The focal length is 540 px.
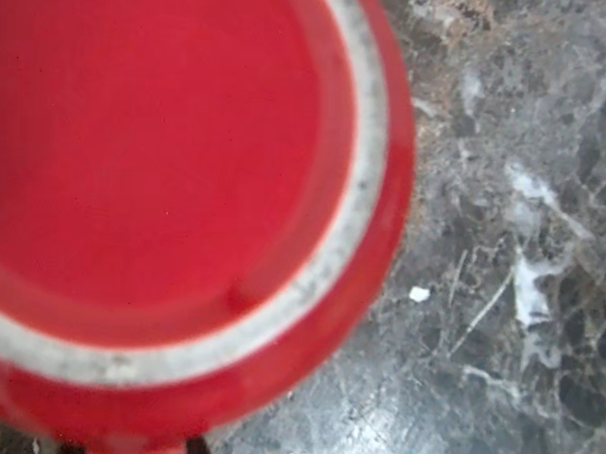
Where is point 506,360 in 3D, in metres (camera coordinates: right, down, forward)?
(0.050, 0.032, 0.173)

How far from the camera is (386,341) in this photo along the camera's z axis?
0.535ft

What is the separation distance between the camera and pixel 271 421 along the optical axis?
15.0cm

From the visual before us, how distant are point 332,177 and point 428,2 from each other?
0.439 ft

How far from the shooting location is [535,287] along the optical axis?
179mm

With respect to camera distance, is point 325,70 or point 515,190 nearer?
point 325,70

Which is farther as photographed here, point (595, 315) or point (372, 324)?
point (595, 315)

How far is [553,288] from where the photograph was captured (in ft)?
0.593

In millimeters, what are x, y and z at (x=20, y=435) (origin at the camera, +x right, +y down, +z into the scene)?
(-71, 51, 128)

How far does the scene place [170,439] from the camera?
0.068m

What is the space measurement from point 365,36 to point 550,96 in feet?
0.436

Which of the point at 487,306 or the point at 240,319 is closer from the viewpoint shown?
the point at 240,319

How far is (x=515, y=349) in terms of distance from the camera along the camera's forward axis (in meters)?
0.174

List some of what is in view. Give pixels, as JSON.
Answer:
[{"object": "red mug", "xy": [114, 130]}]

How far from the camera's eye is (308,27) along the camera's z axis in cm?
7.5

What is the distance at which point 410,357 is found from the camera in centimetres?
16.4

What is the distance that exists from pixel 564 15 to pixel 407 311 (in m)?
0.106

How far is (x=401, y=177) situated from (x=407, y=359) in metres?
0.096
